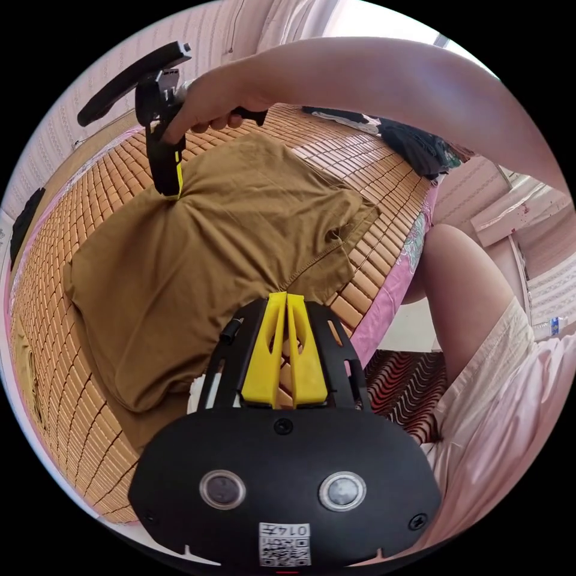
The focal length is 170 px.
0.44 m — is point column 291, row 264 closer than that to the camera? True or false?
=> True
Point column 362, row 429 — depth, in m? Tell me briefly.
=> Somewhere near 0.043 m.
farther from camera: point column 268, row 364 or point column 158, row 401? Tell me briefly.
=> Point column 158, row 401 sits farther back.
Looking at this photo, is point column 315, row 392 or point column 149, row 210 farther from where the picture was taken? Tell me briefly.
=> Point column 149, row 210 is further.
